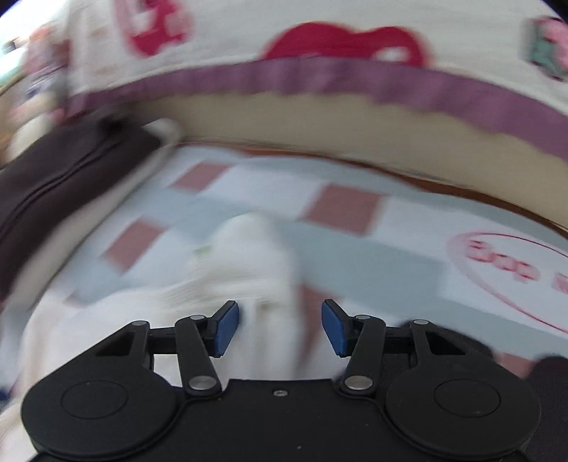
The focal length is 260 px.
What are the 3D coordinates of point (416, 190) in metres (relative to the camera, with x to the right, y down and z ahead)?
(0.144, -0.060, 0.249)

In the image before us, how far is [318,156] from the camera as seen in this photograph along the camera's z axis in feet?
1.046

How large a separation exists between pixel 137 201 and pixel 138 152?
0.069 m

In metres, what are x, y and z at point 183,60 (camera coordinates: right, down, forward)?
(-0.141, -0.273, 0.300)

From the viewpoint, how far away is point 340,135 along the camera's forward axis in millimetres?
291

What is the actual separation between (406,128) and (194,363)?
11.16 inches

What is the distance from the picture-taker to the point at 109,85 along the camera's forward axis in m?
0.366

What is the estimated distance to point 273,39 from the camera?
0.743 feet

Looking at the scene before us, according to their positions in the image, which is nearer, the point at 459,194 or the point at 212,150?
the point at 459,194

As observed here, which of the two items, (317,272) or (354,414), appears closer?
(354,414)

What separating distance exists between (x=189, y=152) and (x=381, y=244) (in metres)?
0.329

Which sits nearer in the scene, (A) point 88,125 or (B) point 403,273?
(B) point 403,273

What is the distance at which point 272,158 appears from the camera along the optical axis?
1.086 ft

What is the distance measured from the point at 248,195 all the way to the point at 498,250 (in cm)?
26.4

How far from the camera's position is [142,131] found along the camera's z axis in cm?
31.7

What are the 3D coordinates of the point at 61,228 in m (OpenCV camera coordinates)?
(-0.274, -0.024, 0.251)

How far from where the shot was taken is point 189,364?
63mm

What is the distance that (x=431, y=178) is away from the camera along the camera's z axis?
0.262m

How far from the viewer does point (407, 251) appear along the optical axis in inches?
8.02

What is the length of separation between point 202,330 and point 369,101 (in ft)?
0.868

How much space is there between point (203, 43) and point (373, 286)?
350mm

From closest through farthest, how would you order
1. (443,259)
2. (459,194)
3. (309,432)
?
1. (309,432)
2. (443,259)
3. (459,194)

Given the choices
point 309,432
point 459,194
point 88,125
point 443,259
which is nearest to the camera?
point 309,432
